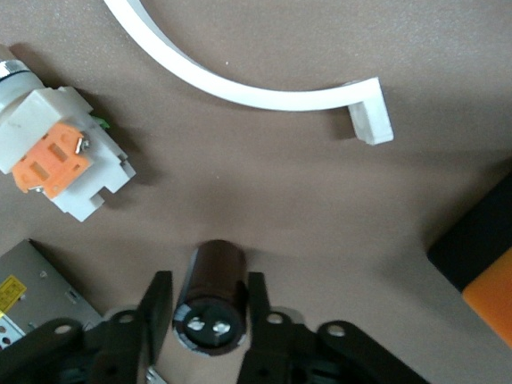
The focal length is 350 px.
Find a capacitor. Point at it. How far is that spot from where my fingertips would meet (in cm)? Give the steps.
Where the fingertips would meet: at (207, 304), depth ≈ 16.4 cm
Capacitor: at (210, 317), depth ≈ 13.0 cm
Ahead = object depth − fingertip depth = 13.0 − 16.4 = -3.4 cm
Right of the fingertips ≈ 0.3 cm
Down from the fingertips ≈ -0.8 cm
Total distance = √(ahead² + right² + down²) = √((-3.4)² + 0.3² + (-0.8)²) = 3.5 cm
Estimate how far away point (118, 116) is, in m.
0.16
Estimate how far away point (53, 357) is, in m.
0.10
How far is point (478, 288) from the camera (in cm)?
13.7
